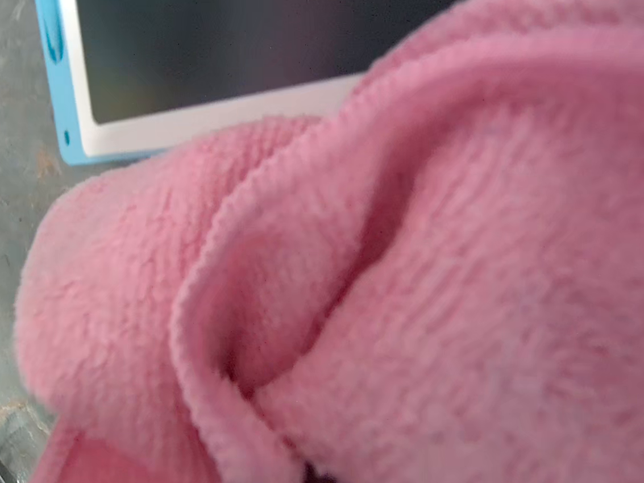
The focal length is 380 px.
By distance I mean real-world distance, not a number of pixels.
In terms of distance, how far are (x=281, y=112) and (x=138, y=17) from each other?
56 mm

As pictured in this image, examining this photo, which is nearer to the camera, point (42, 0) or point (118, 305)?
point (118, 305)

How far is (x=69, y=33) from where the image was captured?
120mm

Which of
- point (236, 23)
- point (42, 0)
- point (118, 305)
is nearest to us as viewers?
point (118, 305)

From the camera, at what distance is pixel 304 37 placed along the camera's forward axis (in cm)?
8.4

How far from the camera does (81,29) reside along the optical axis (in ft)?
0.38

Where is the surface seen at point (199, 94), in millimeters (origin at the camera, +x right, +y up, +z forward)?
(-33, 36, 99)

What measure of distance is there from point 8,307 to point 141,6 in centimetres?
18.0

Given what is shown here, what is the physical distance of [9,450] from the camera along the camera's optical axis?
8.90 inches

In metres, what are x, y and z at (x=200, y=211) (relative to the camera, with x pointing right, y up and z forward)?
(-0.021, 0.005, 0.065)

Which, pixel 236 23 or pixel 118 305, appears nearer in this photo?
pixel 118 305

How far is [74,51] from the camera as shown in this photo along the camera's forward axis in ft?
0.39

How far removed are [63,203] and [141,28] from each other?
5.7 centimetres

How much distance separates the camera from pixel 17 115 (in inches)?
5.91

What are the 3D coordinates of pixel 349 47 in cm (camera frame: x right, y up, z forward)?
(0.5, 3.6, 8.0)

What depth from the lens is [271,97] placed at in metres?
0.09

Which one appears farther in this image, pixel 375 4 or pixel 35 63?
pixel 35 63

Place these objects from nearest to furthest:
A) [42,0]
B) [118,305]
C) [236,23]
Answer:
1. [118,305]
2. [236,23]
3. [42,0]

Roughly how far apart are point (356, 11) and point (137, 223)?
0.06m

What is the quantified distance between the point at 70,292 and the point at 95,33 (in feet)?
0.30

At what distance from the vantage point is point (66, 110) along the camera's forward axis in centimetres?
12.7

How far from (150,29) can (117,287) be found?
3.06 inches

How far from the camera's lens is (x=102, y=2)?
0.361ft
